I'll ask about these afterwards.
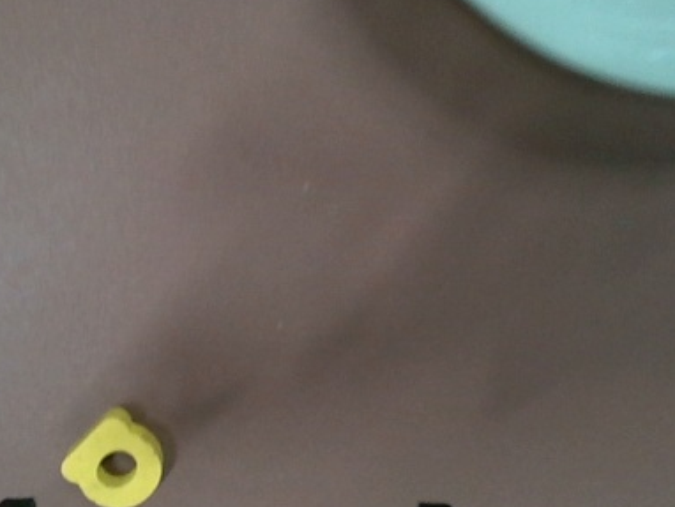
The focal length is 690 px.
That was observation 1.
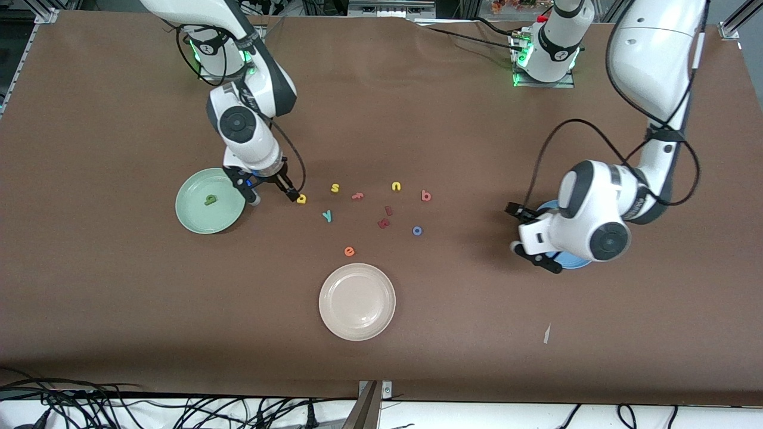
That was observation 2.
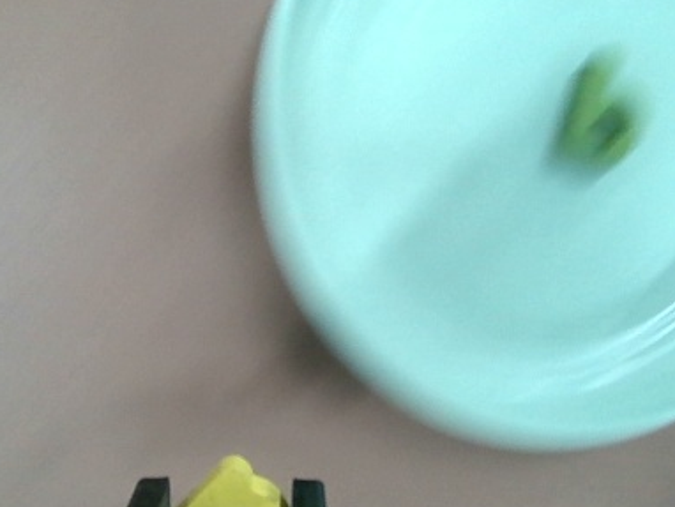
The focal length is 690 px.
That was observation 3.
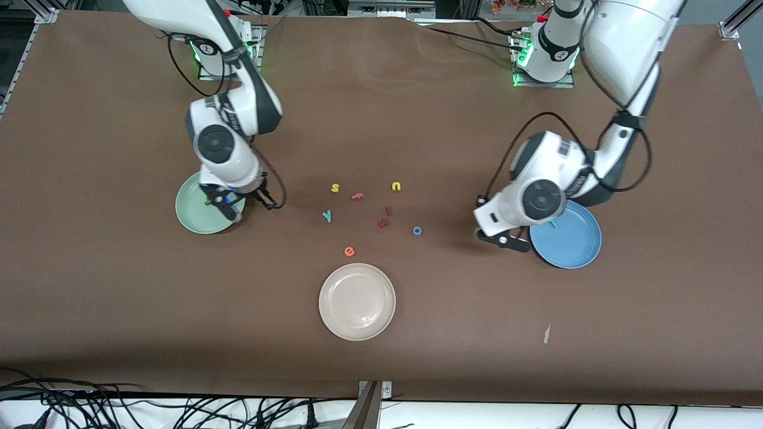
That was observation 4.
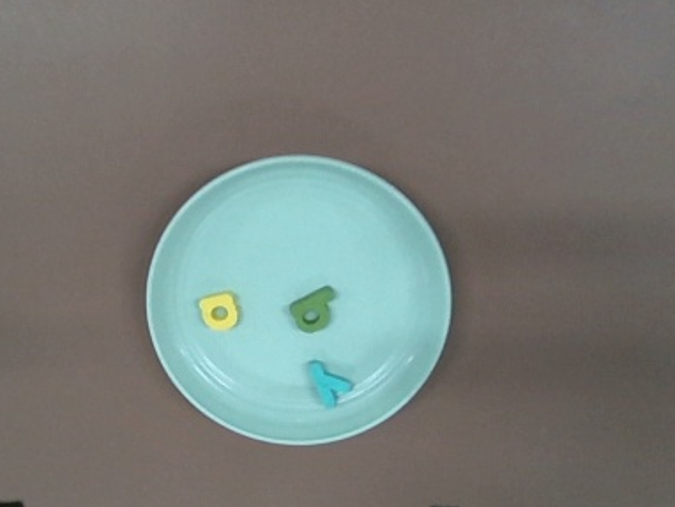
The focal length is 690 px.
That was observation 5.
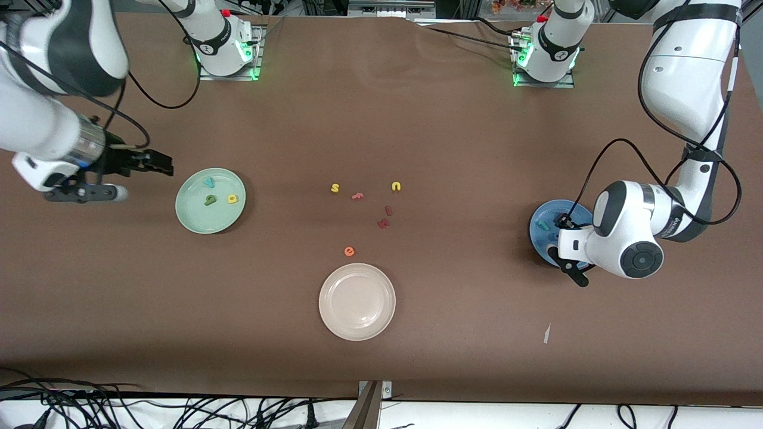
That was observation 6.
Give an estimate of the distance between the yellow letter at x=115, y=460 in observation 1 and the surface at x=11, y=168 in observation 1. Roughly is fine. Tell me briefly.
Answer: 9 cm
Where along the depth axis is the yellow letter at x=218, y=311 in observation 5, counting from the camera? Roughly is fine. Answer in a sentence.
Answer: It's about 46 cm away.
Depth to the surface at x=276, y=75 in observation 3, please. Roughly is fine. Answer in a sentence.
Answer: The camera is 19 cm from the surface at x=276, y=75 in observation 3.
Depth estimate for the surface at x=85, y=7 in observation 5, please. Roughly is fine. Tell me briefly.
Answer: About 42 cm.
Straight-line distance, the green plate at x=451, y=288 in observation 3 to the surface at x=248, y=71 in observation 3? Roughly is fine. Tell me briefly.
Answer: Roughly 9 cm.
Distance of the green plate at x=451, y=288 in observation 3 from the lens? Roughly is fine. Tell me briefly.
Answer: Depth: 23 cm.
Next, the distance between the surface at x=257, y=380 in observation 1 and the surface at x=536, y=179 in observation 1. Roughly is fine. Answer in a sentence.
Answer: They're about 10 cm apart.
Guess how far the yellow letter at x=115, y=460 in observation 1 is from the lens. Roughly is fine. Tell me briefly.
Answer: Close to 20 cm.
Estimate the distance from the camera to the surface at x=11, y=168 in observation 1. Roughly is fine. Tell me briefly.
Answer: 18 cm from the camera.
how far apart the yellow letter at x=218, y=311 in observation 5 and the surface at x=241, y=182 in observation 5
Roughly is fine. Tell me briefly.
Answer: Roughly 9 cm in a straight line.
